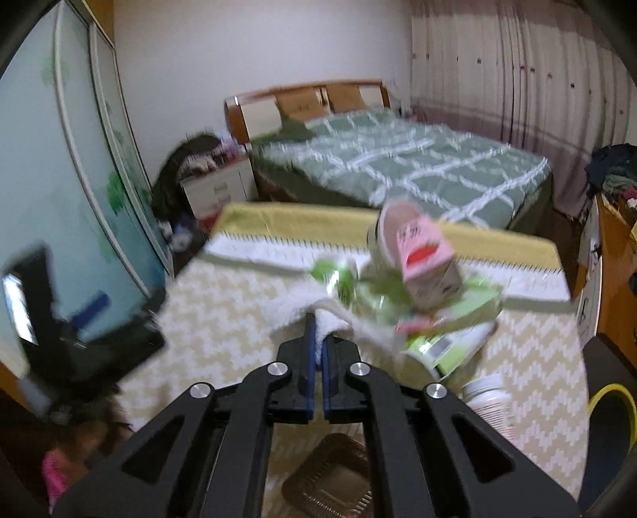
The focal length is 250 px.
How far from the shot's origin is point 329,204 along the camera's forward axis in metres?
1.11

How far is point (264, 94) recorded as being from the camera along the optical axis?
73.97 inches

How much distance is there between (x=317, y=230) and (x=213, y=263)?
0.18 meters

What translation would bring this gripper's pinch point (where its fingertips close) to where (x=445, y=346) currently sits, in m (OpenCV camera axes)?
(0.097, 0.029, 0.030)

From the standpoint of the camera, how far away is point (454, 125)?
94.25 inches

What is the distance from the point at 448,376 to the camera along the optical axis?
0.15 meters

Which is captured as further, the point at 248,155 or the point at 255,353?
the point at 248,155

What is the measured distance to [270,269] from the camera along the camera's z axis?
0.34m

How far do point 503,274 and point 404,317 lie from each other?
7.71 inches

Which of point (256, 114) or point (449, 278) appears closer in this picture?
point (449, 278)

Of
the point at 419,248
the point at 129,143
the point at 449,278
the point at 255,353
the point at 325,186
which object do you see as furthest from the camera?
the point at 129,143

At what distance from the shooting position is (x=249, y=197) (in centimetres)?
197.9

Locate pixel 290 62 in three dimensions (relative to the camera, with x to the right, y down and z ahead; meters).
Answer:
(-0.257, -1.974, 1.840)

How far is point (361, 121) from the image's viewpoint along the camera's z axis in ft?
6.60

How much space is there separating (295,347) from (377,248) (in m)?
0.20

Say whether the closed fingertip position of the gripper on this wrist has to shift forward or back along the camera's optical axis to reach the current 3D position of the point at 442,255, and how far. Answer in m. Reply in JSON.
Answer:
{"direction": "forward", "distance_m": 0.053}

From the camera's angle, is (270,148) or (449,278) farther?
(270,148)

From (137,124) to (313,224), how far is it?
7.237 feet

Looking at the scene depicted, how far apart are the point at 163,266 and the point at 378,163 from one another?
1.53 m

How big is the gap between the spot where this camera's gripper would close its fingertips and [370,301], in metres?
0.14

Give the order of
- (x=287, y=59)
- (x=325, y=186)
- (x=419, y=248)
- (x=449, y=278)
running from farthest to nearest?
1. (x=287, y=59)
2. (x=325, y=186)
3. (x=419, y=248)
4. (x=449, y=278)

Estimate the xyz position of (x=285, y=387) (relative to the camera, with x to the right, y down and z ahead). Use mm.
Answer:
(-10, 43, 74)

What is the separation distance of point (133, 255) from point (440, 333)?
1.35 metres

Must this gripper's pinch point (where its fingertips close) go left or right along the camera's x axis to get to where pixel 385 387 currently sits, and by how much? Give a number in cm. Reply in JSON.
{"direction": "right", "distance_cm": 2.1}

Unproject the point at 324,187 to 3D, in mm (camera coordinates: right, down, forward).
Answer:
(39, -332, 1089)

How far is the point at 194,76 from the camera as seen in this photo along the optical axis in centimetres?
150.6

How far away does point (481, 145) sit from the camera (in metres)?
1.37
